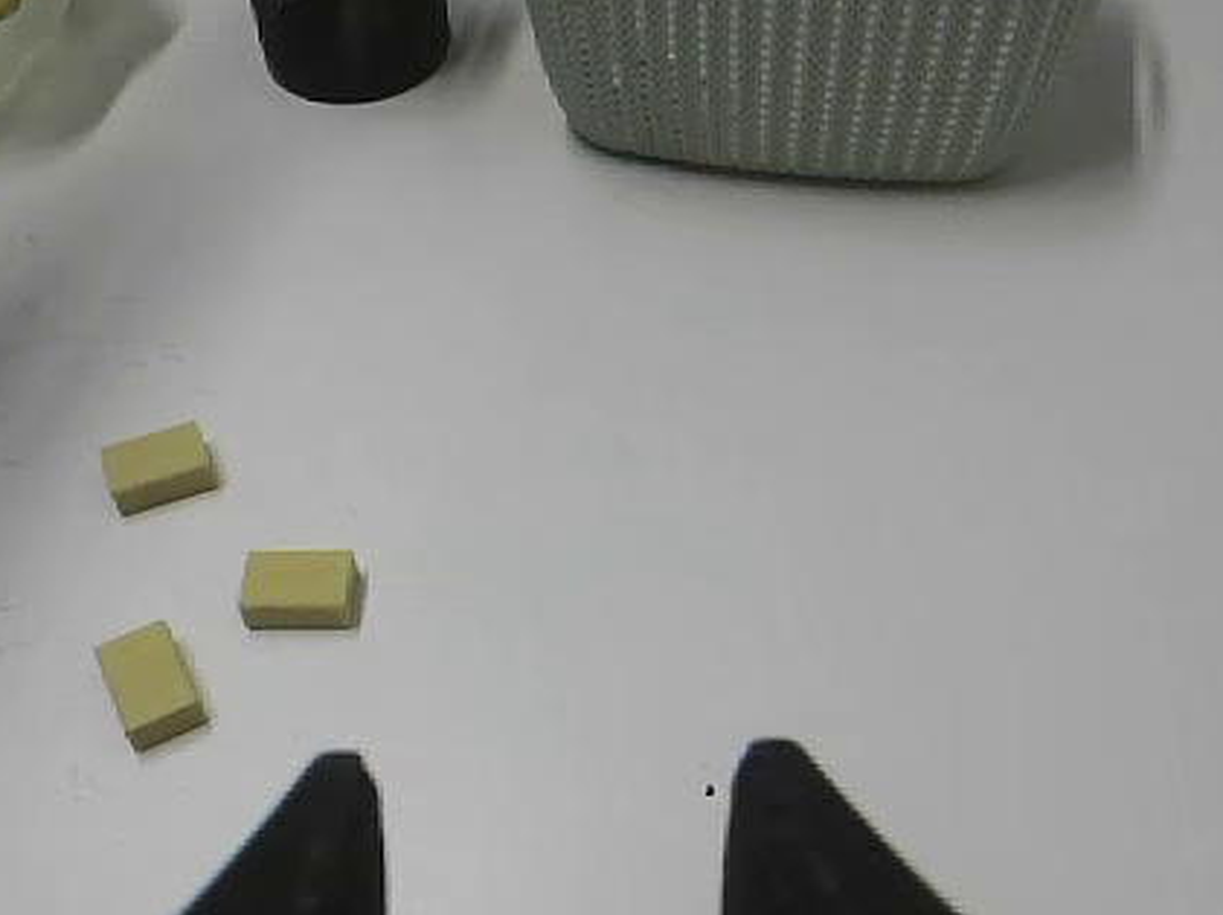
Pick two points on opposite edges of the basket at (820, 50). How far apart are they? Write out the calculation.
True span ≈ 17.4 cm
Opposite edges: (541, 52), (1070, 52)
Apparent span = 1070 - 541 = 529 px
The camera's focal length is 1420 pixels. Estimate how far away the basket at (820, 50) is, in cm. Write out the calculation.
Distance = focal length * true span / apparent span = 1420 * 17.4 / 529 = 46.7 cm
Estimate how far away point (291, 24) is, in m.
0.544
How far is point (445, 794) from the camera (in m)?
0.370
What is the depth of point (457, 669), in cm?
39.3
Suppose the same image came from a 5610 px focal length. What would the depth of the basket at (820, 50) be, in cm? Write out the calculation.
Distance = focal length * true span / apparent span = 5610 * 17.4 / 529 = 184.5 cm
